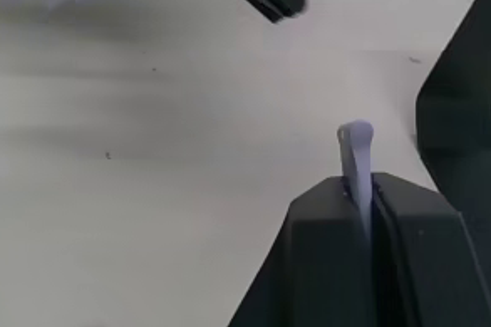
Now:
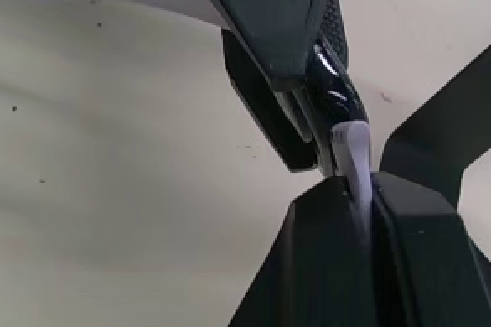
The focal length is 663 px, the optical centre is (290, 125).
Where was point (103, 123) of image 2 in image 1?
[171, 149]
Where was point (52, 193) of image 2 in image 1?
[146, 214]
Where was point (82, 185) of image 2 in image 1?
[167, 202]
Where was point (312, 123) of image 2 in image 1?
moved
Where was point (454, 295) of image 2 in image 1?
on the gripper
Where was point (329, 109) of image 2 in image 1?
moved
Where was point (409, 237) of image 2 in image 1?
on the gripper
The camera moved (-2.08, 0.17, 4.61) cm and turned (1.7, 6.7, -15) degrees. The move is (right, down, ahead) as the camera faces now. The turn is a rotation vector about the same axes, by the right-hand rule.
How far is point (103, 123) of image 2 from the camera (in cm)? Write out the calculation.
In image 1: (171, 149)
Lens distortion: small
Corrected for the turn = (171, 149) rotated by (-1.7, -6.7, 15) degrees = (85, 127)
Disparity in x = 85 − 103 = -18 px
Pixels from centre = 85 − 290 = -205 px
Depth = (focal length × move right − pixels from centre × move ahead) / disparity = (663 × (-2.08) − (-205) × 4.61) / (-18) = (-1379.04 − (-945.05)) / (-18) = -433.99 / (-18) = 24.1 cm
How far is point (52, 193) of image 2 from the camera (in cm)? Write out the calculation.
In image 1: (146, 214)
Lens distortion: small
Corrected for the turn = (146, 214) rotated by (-1.7, -6.7, 15) degrees = (41, 185)
Disparity in x = 41 − 52 = -11 px
Pixels from centre = 41 − 290 = -249 px
Depth = (focal length × move right − pixels from centre × move ahead) / disparity = (663 × (-2.08) − (-249) × 4.61) / (-11) = (-1379.04 − (-1147.89)) / (-11) = -231.15 / (-11) = 21.0 cm
